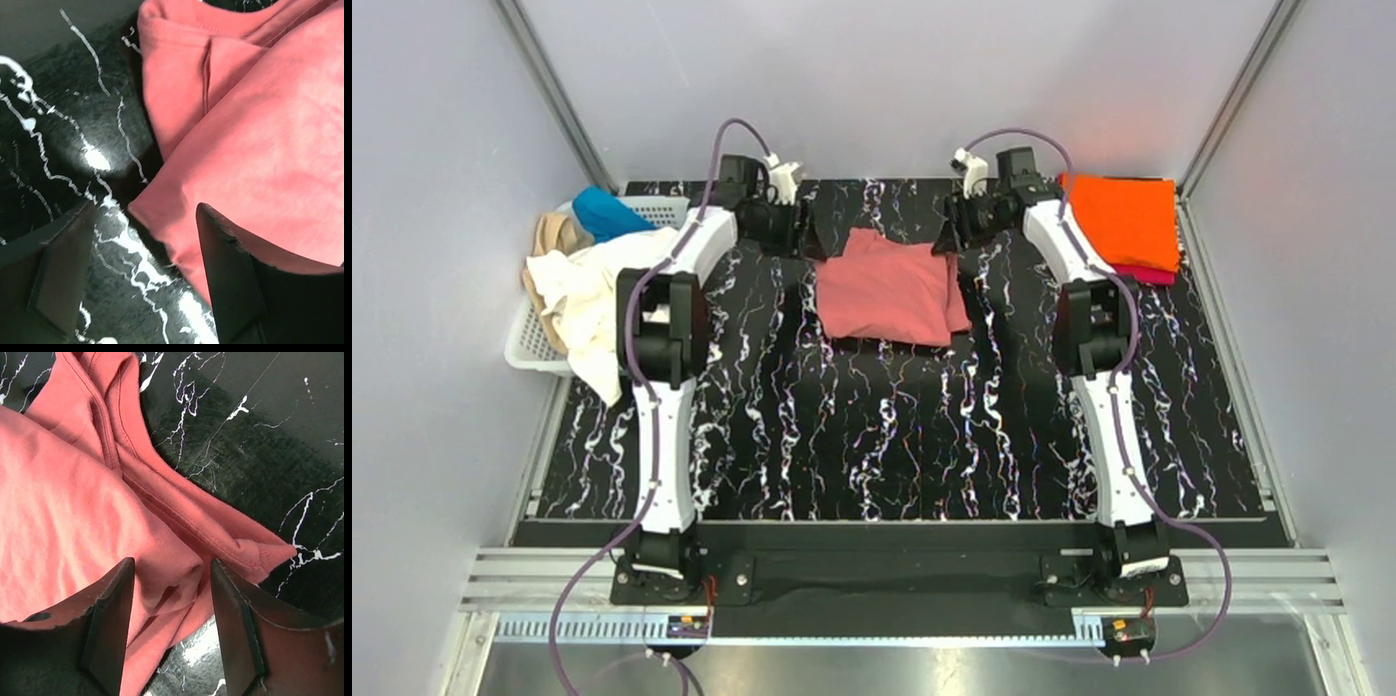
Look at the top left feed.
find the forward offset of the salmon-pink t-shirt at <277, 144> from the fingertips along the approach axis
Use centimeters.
About 5.4 cm.
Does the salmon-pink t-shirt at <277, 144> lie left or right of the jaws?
Right.
